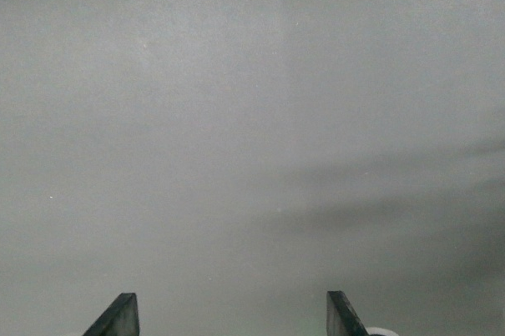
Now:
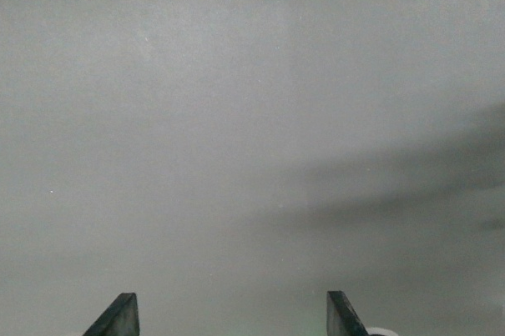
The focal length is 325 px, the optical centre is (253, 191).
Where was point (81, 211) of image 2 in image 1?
[81, 216]
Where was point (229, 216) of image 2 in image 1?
[229, 220]
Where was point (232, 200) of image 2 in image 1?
[231, 204]
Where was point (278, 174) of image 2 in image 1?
[276, 178]
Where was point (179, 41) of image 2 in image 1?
[177, 47]
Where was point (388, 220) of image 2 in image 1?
[387, 223]
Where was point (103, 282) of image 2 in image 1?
[103, 287]
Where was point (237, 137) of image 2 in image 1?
[235, 141]
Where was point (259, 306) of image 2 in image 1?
[259, 310]
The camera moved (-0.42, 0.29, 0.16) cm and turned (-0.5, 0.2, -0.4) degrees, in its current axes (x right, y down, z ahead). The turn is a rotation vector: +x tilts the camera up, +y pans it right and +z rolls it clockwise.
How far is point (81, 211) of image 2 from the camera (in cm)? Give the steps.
Match in image 1: (81, 216)
Lens distortion: small
Without the rotation = (81, 216) rotated by (0.5, -0.2, 0.4) degrees = (79, 212)
Parallax in x = 79 - 81 = -2 px, too small to triangulate
Depth ~ 56.2 cm
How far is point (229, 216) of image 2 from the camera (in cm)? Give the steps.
Match in image 1: (229, 220)
Lens distortion: small
Without the rotation = (229, 220) rotated by (0.5, -0.2, 0.4) degrees = (228, 217)
Parallax in x = 228 - 229 = -1 px, too small to triangulate
Depth ~ 56.1 cm
